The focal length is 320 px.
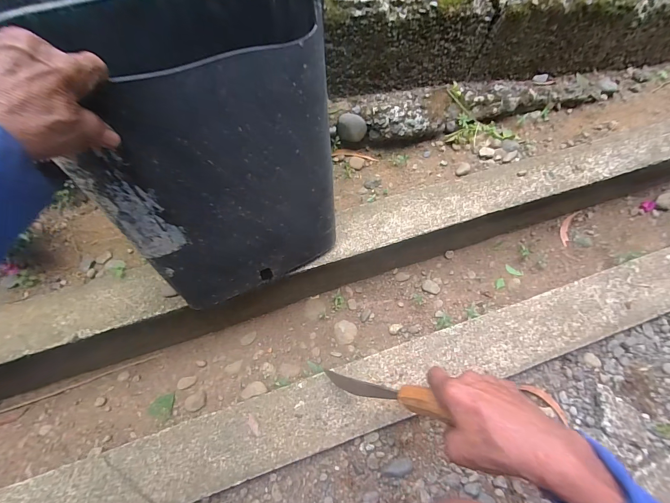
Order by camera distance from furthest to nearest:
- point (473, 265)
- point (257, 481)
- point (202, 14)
point (473, 265) → point (257, 481) → point (202, 14)

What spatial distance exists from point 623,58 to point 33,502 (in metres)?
1.565

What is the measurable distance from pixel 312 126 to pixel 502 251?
0.655m

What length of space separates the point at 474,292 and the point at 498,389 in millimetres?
551

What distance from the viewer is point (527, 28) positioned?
725mm

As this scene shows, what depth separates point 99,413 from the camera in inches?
26.95

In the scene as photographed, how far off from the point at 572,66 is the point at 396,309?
80.4 cm

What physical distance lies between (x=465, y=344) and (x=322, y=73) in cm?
48.1

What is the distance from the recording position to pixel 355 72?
0.709 meters

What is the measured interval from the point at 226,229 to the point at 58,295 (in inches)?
15.70

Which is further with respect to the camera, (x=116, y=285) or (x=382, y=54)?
(x=382, y=54)

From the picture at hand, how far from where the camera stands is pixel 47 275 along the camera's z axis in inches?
24.38

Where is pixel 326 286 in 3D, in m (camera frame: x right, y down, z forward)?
(-0.019, 0.083, 0.755)

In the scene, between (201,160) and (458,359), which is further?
(458,359)

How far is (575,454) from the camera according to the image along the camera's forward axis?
23.9cm

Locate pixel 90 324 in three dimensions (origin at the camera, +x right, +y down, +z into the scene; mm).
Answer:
(-436, 131, 573)

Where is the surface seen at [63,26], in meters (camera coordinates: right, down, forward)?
(-0.318, -0.265, 0.378)

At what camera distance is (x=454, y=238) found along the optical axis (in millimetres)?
776

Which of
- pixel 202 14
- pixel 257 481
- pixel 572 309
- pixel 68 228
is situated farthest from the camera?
pixel 68 228

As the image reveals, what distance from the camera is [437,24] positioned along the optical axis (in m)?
0.661

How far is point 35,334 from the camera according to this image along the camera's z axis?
1.862ft

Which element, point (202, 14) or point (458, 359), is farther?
point (458, 359)

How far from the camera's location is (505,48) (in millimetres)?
757
